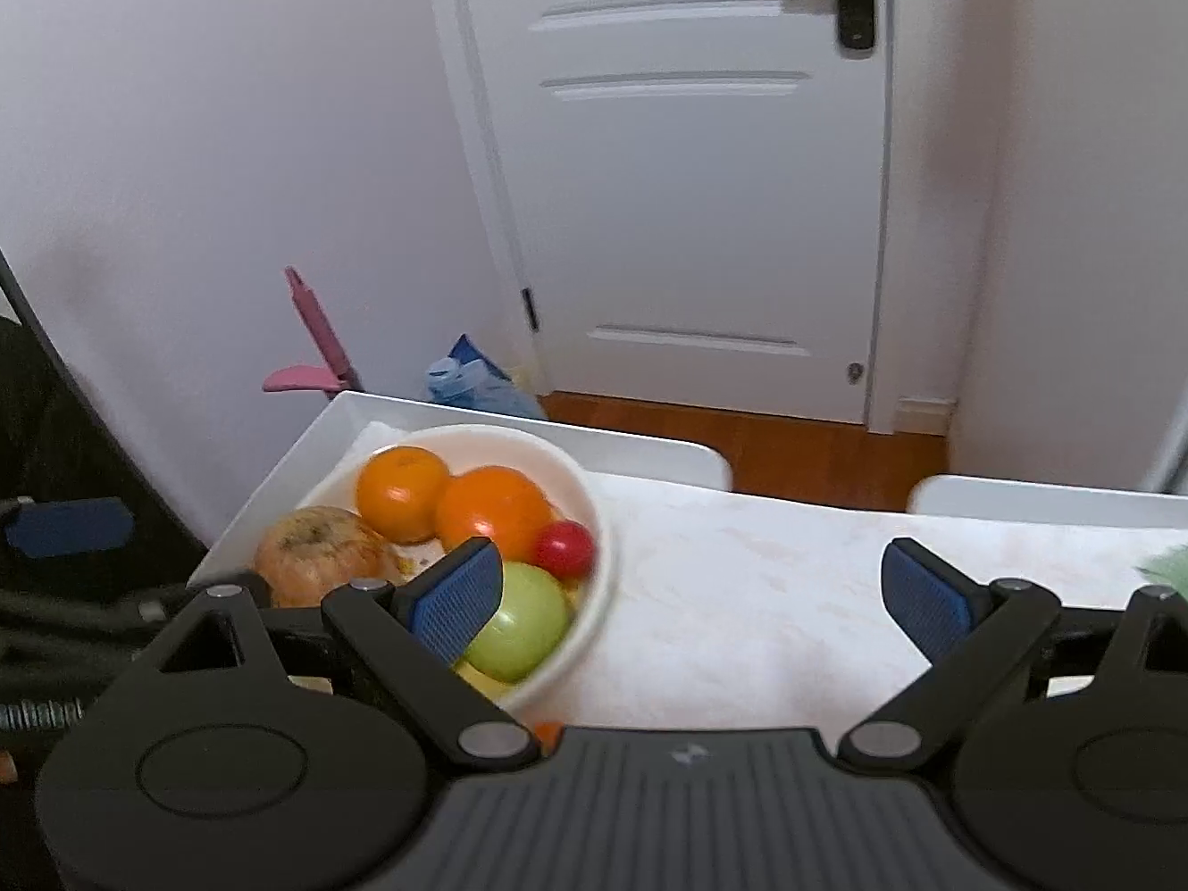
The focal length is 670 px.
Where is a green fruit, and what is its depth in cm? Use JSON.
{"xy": [526, 628], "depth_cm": 26.7}
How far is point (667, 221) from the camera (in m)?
1.262
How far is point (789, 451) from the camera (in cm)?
145.2
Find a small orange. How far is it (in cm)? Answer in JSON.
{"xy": [497, 503], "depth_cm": 31.7}
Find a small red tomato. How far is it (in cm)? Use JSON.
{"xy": [566, 547], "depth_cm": 30.3}
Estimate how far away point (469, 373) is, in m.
0.998
